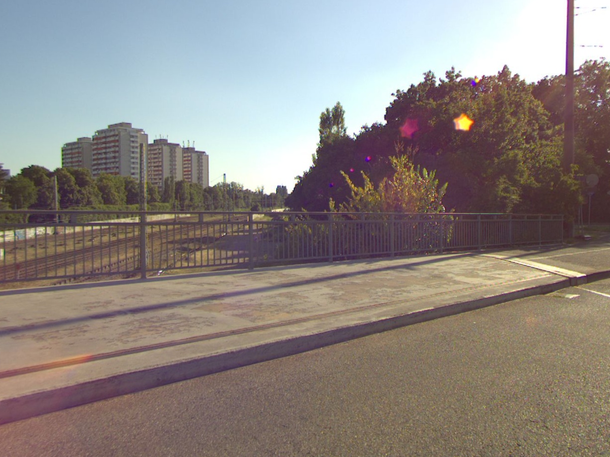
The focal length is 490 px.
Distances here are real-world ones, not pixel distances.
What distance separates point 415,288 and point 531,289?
92.9 inches

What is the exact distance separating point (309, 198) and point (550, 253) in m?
17.3

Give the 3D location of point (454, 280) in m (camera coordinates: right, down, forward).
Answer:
(2.75, 0.93, 9.23)

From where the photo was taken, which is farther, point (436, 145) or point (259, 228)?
point (436, 145)

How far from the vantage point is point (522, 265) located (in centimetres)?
1189

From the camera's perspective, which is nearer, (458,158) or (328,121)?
(458,158)

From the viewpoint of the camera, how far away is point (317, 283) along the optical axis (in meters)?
8.58

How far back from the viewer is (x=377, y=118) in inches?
1075

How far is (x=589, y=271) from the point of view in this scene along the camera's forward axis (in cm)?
1095

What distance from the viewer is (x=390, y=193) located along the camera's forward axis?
15428 mm

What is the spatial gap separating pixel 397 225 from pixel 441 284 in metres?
6.10

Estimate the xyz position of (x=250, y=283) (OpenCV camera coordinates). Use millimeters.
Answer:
(-942, 915, 8520)

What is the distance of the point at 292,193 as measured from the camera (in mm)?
29266

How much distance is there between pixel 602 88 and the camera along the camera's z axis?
2028 inches

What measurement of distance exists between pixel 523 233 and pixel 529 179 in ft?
12.6

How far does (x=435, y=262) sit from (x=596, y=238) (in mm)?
14295

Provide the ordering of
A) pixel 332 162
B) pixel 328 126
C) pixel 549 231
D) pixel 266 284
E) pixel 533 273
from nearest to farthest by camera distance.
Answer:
pixel 266 284
pixel 533 273
pixel 549 231
pixel 332 162
pixel 328 126

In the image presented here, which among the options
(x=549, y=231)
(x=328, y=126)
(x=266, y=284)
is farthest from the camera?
(x=328, y=126)

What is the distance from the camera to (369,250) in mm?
14231

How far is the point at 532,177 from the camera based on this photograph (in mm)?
21828

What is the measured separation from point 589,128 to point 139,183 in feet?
159

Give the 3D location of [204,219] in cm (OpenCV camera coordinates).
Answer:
(-200, -18, 975)

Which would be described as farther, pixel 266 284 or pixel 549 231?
pixel 549 231
